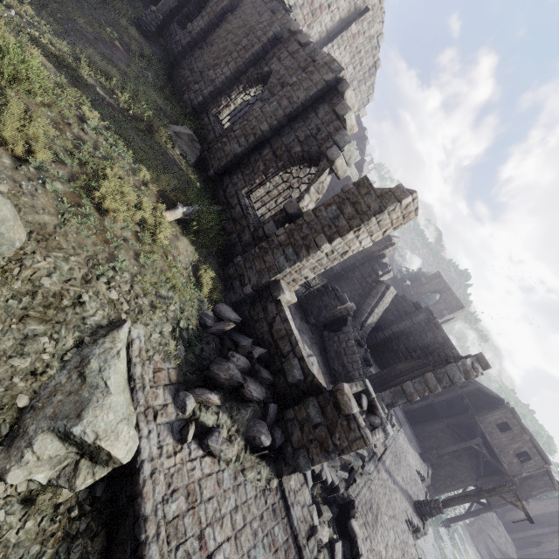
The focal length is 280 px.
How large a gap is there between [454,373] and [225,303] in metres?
9.83

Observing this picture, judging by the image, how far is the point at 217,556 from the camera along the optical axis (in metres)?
4.46

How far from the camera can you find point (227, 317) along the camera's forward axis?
757 centimetres

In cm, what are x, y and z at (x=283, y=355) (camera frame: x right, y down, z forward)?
(11, 207, 766)

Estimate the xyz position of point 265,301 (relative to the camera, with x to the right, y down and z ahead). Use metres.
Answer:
(-0.44, 0.67, 8.45)

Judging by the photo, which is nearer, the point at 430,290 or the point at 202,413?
the point at 202,413

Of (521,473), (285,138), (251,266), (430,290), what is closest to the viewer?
(251,266)

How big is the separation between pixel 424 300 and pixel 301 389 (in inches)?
2416

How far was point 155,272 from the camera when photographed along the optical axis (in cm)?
620

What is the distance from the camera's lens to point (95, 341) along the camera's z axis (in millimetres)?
4336

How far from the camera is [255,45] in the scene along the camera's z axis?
12008 millimetres

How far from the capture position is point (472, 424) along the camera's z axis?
1065 inches

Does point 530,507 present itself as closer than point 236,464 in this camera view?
No

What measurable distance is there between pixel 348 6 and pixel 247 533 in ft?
78.5

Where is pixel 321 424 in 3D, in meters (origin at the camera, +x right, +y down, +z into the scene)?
(0.97, 3.32, 6.41)

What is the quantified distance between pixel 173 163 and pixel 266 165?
125 inches

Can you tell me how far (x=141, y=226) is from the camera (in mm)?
6219

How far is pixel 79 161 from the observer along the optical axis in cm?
553

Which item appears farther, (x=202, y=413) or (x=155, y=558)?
(x=202, y=413)

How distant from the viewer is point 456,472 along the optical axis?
26453 mm

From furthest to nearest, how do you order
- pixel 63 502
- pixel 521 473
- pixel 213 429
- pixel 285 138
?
pixel 521 473
pixel 285 138
pixel 213 429
pixel 63 502

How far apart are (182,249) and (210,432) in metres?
4.54

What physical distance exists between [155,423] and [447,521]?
34144mm
